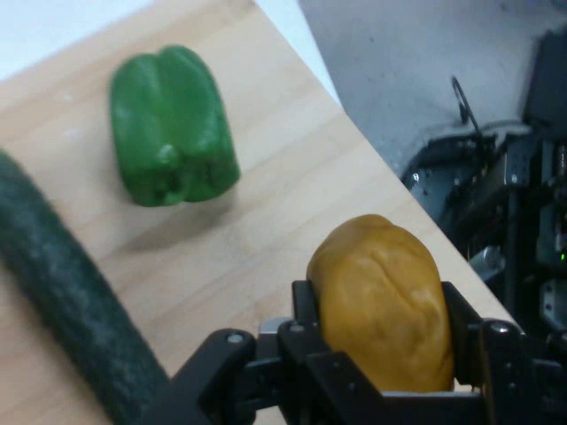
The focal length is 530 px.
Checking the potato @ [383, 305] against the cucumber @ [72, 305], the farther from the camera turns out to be the cucumber.
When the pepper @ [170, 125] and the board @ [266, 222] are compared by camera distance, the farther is the board.
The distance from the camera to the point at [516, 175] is 63.3 cm.
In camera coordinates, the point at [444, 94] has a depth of 103.1 cm.
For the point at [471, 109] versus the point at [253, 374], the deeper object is the point at [471, 109].
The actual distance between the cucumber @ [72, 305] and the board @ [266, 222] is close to 11.7 cm.
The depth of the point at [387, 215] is 33.0 cm.
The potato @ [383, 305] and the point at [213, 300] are 17.0 cm apart.
